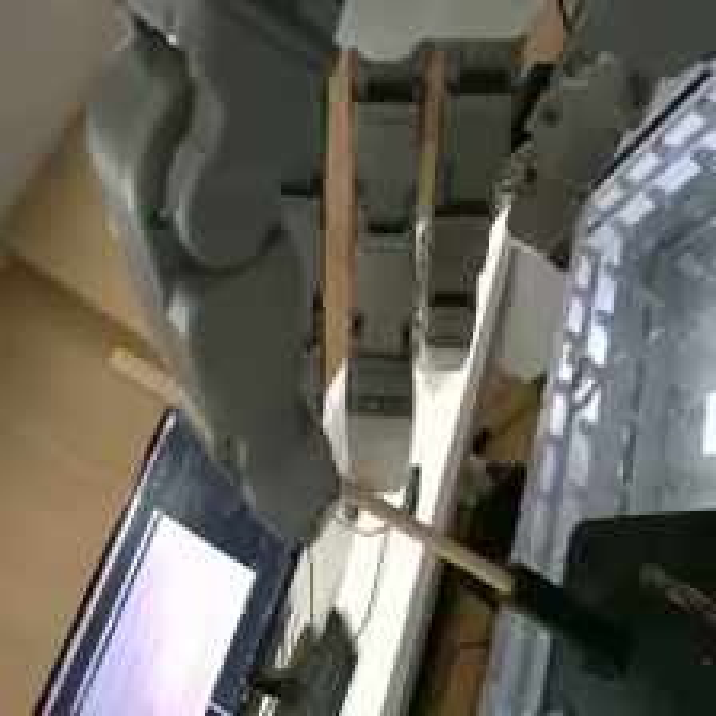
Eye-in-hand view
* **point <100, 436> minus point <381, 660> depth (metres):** 1.817
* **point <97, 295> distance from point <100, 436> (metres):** 0.566
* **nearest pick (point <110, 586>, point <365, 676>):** point <365, 676>
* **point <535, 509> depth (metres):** 0.233
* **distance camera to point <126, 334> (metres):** 2.443
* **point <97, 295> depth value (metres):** 2.317
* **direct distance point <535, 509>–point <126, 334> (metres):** 2.630
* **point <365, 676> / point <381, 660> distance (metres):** 0.040
